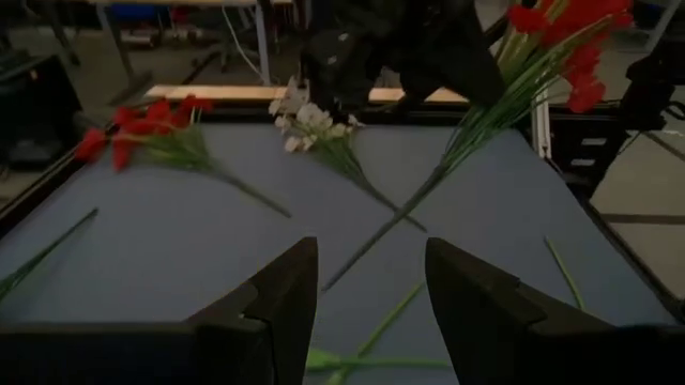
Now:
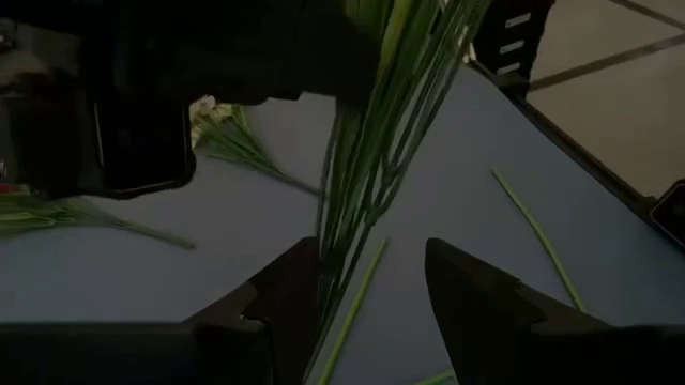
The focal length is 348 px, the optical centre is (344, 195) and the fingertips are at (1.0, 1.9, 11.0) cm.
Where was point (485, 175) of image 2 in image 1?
[538, 241]
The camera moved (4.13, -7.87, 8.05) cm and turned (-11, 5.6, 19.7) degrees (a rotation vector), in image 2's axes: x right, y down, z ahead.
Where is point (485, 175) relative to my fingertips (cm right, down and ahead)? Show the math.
Same point in image 1: (538, 241)
Lens distortion: small
Without the rotation = (538, 241) rotated by (11, -5.6, -19.7) degrees = (491, 115)
Shift in y = 115 - 175 = -60 px
Pixels from centre = 115 - 195 = -80 px
Depth = (focal length * move down - pixels from centre * move ahead) / shift = (348 * (-7.87) - (-80) * 8.05) / (-60) = (-2738.76 - (-644)) / (-60) = -2094.76 / (-60) = 34.9 cm
Right of the camera = (x - centre x) * depth / focal length = (485 - 344) * 34.9 / 348 = 14.1 cm
Down from the camera = (y - centre y) * depth / focal length = (175 - 195) * 34.9 / 348 = -2.0 cm
Offset = (right, down, depth) - fingertips = (14.1, -2.0, 34.9) - (1.0, 1.9, 11.0) = (13.1, -3.9, 23.9) cm
Would closing now pinch that exact spot? no
